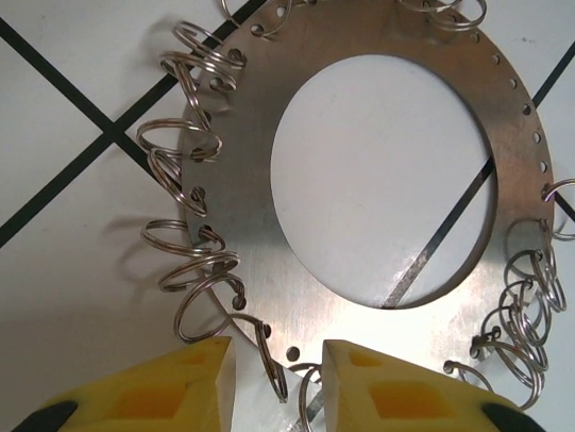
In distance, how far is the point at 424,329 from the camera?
144 millimetres

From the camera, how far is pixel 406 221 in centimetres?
14.6

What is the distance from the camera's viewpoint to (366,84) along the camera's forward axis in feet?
0.474

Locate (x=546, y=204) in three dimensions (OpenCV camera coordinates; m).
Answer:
(0.099, -0.004, 0.163)

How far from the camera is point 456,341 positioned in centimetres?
14.8

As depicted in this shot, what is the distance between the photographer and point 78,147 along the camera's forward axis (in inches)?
4.51

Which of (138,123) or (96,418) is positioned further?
(138,123)

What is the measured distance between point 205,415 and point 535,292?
0.144 m

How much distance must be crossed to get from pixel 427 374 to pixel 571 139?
146 mm

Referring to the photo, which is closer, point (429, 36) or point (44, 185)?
point (44, 185)

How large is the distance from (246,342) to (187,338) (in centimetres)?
1.7

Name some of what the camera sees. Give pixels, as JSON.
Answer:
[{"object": "keyring", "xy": [198, 203]}]

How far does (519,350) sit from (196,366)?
0.417ft

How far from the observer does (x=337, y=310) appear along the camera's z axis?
0.134 m

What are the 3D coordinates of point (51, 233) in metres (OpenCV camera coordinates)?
(-0.064, 0.005, 0.111)

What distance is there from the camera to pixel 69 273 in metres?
0.112

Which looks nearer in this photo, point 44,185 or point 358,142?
point 44,185

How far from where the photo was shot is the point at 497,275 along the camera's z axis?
155 millimetres
